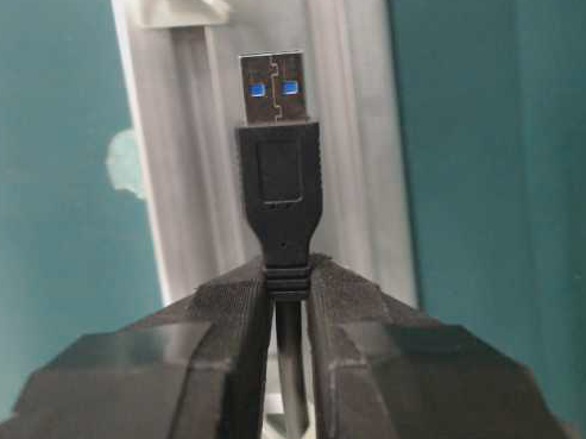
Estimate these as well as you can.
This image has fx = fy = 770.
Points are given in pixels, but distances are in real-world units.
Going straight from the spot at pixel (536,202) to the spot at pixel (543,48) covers 1.7 in.
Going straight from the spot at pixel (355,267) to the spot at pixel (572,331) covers 3.1 in.
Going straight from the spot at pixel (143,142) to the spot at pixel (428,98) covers 3.0 in.
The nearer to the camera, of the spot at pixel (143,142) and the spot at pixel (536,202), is the spot at pixel (143,142).
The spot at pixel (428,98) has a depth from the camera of 8.2 in.
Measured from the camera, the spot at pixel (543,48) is 8.4 in away.
